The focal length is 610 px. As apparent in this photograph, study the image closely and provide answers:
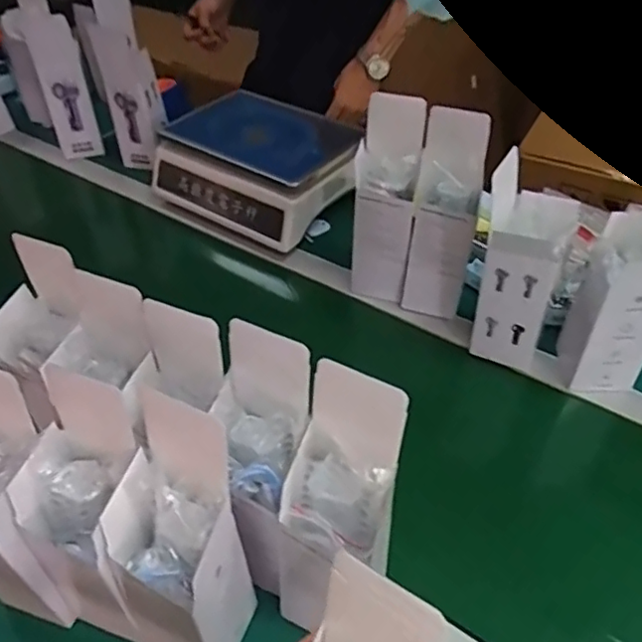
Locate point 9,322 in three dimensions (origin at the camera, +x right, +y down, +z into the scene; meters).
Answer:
(-0.273, 0.001, 0.530)

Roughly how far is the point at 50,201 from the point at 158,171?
467 mm

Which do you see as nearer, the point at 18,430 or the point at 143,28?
the point at 18,430

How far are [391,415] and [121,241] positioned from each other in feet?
3.333

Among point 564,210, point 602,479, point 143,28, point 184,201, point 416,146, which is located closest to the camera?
point 564,210

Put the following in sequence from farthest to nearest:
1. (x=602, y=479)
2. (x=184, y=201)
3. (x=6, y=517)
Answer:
1. (x=184, y=201)
2. (x=602, y=479)
3. (x=6, y=517)

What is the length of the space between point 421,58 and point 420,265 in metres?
1.412

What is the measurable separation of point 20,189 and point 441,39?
1.314m

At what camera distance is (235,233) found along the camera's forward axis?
2.944 feet

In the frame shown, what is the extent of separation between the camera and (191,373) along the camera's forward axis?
47.3 centimetres

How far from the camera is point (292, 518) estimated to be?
0.440 m

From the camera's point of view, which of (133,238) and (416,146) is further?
(133,238)

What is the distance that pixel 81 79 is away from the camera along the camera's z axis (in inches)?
39.82

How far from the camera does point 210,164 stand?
36.39 inches

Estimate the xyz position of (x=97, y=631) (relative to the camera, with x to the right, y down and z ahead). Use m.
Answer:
(-0.193, 0.268, 0.523)

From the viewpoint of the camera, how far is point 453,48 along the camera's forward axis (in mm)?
1904

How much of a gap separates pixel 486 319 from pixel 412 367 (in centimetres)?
18.3

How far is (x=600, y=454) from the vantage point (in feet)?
2.565

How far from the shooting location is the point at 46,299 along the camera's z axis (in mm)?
541

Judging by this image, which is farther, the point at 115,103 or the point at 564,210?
the point at 115,103

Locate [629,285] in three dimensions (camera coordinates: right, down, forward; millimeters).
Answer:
(296, -34, 582)

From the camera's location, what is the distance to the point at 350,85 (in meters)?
1.039

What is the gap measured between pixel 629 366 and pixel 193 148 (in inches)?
27.13
